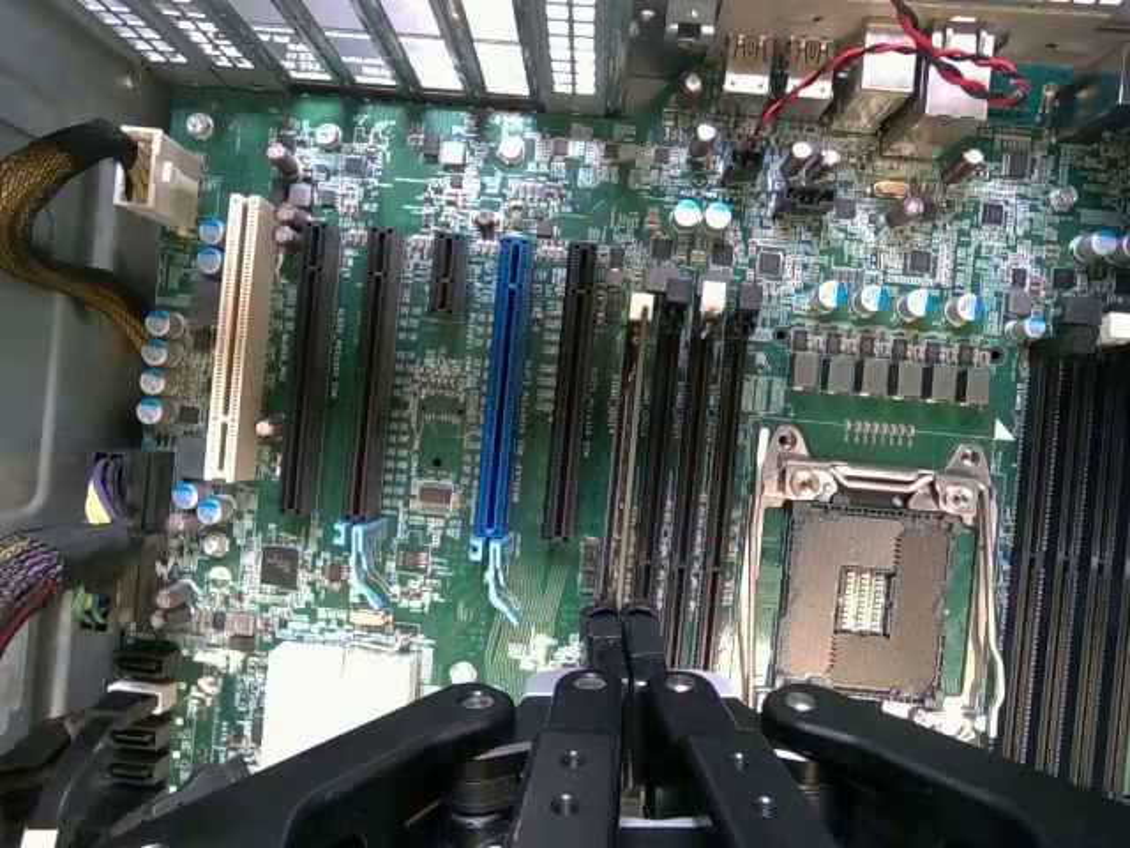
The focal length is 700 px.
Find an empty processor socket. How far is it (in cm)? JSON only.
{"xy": [874, 575], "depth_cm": 21.3}
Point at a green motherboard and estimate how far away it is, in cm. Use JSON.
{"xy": [442, 370], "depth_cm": 22.0}
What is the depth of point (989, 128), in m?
0.214
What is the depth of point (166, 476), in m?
0.215
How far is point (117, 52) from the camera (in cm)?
20.1
